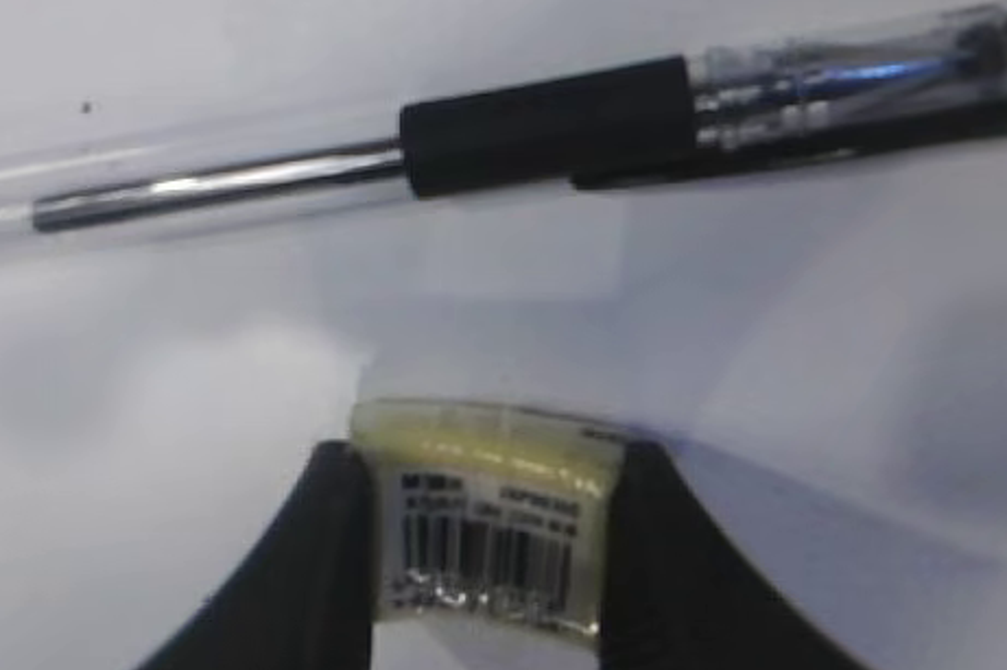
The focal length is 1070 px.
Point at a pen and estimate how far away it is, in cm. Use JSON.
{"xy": [446, 142], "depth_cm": 10.5}
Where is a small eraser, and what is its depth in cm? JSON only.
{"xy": [490, 540], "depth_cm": 11.1}
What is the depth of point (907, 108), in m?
0.101
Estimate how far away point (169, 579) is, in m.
0.131
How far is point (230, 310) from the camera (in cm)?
12.1
